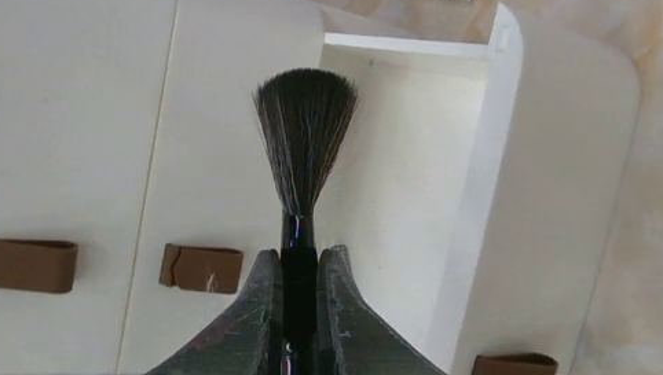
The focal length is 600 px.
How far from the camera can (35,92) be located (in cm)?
22.7

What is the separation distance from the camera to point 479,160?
20.8 cm

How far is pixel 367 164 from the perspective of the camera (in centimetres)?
36.5

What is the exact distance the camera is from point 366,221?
14.21 inches

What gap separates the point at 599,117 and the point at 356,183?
171 mm

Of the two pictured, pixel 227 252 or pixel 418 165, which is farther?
pixel 418 165

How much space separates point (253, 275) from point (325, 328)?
1.20 inches

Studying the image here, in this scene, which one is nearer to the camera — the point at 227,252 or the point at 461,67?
the point at 461,67

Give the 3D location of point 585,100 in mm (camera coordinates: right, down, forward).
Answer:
(93, -32, 219)

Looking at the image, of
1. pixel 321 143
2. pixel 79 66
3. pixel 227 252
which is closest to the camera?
pixel 321 143

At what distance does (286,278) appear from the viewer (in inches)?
4.86

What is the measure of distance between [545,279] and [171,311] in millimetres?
171

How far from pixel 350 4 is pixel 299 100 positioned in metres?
0.29

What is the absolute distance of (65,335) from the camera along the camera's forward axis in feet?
0.86

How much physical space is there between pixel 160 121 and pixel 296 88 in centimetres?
13.3

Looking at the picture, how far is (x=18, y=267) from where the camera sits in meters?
0.24

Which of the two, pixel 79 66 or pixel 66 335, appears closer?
pixel 79 66

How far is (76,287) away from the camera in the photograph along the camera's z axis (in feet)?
0.85

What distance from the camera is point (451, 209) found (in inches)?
12.03

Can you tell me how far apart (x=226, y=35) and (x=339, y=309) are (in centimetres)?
19.1

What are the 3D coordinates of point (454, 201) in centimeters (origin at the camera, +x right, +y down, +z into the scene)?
(6.3, 0.7, 30.5)

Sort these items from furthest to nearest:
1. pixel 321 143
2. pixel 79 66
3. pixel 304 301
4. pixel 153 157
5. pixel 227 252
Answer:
pixel 227 252 > pixel 153 157 > pixel 79 66 > pixel 321 143 > pixel 304 301

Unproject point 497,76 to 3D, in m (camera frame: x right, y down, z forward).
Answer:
(0.057, -0.038, 0.204)
